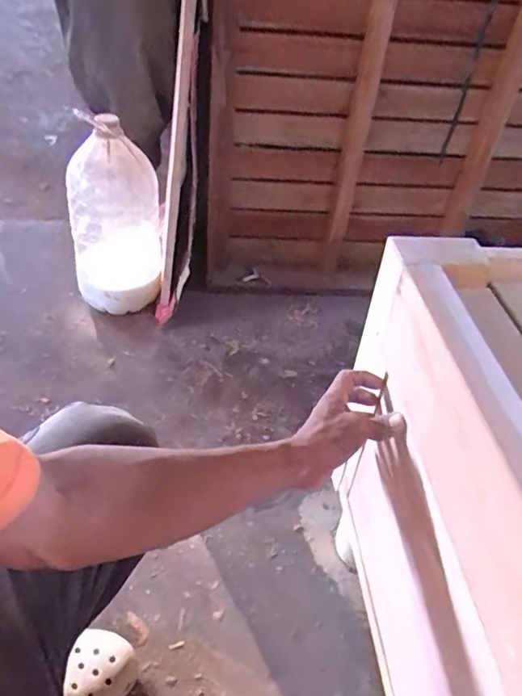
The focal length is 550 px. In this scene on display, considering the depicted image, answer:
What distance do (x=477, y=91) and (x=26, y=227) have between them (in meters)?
1.197

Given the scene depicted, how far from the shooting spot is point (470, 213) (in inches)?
54.21

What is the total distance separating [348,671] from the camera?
753 millimetres

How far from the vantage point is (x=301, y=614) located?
2.645 feet

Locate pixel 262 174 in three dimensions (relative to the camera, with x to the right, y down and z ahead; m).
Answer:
(0.003, -0.412, 1.309)

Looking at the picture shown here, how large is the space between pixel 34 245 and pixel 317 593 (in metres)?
1.137

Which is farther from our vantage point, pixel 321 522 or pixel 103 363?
pixel 103 363

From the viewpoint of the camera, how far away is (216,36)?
1065 mm

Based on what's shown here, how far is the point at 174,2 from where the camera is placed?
4.181 ft

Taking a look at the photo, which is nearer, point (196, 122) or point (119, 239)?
point (196, 122)

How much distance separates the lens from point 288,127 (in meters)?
1.272

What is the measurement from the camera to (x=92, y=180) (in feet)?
3.699

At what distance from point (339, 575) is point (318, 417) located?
421 millimetres

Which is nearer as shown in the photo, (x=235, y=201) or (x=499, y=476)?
(x=499, y=476)

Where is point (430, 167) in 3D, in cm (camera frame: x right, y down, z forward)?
(40.5, -43.2, 131.5)

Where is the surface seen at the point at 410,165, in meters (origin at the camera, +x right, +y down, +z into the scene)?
(0.353, -0.433, 1.301)

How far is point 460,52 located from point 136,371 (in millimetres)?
955

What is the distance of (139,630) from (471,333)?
2.070ft

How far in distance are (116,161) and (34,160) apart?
3.040 ft

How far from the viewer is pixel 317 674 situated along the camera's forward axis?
75.2cm

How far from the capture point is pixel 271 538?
897 millimetres

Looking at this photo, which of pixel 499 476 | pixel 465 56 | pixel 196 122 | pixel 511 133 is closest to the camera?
pixel 499 476

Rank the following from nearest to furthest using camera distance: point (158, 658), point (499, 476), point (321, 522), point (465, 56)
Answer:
1. point (499, 476)
2. point (158, 658)
3. point (321, 522)
4. point (465, 56)
